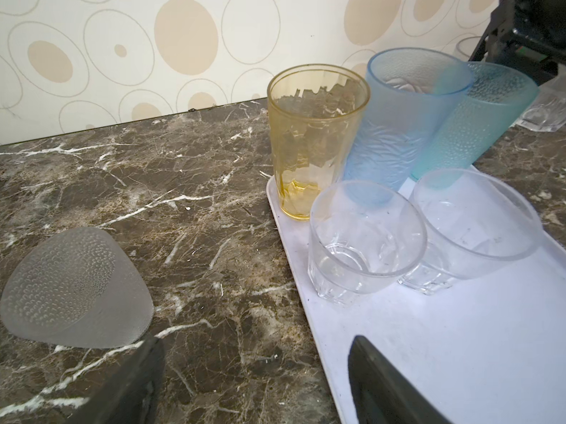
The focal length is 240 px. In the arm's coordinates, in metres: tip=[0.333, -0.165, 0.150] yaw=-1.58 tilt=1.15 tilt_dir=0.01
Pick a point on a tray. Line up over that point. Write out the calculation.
Tray: at (495, 345)
Going straight down, the gripper lands at: (259, 391)
Gap right in the image: about 0.205 m
Gap up in the image: about 0.029 m
Image right, in the arm's axes = (cos(yaw), sin(yaw)) = (cos(-1.58), sin(-1.58)) = (-0.009, -1.000)
Image up, in the arm's axes = (-sin(yaw), cos(yaw)) = (1.000, -0.009)
Move = gap right * image right + gap up * image up = 0.205 * (-0.009, -1.000) + 0.029 * (1.000, -0.009) = (0.027, -0.205) m
Target = tip + move = (0.333, -0.165) + (0.027, -0.205) = (0.360, -0.370) m
Length of the move = sqrt(0.027^2 + (-0.205)^2) = 0.207 m
Lined up before the move (within 0.02 m)? 0.207 >= 0.02, so no
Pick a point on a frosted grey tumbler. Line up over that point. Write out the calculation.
Frosted grey tumbler: at (76, 299)
Going straight down, the gripper lands at: (259, 391)
Gap right in the image: about -0.120 m
Gap up in the image: about 0.042 m
Image right, in the arm's axes = (cos(yaw), sin(yaw)) = (cos(-1.58), sin(-1.58)) = (-0.009, -1.000)
Image up, in the arm's axes = (-sin(yaw), cos(yaw)) = (1.000, -0.009)
Move = gap right * image right + gap up * image up = -0.120 * (-0.009, -1.000) + 0.042 * (1.000, -0.009) = (0.043, 0.120) m
Target = tip + move = (0.333, -0.165) + (0.043, 0.120) = (0.376, -0.045) m
Length of the move = sqrt(0.043^2 + 0.120^2) = 0.127 m
Lined up before the move (within 0.02 m)? 0.127 >= 0.02, so no
